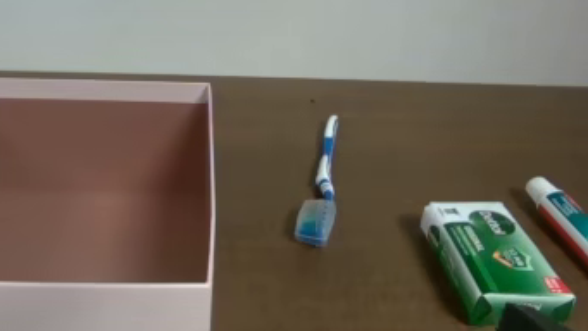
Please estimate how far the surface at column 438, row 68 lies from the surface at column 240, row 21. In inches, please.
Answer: approximately 9.0 inches
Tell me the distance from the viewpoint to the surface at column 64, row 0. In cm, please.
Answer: approximately 55.2 centimetres
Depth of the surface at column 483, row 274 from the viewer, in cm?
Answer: approximately 34.2 centimetres
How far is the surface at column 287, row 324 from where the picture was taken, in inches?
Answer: approximately 12.8 inches
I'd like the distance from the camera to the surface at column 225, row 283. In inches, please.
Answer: approximately 13.6 inches
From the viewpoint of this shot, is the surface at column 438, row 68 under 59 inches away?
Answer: yes
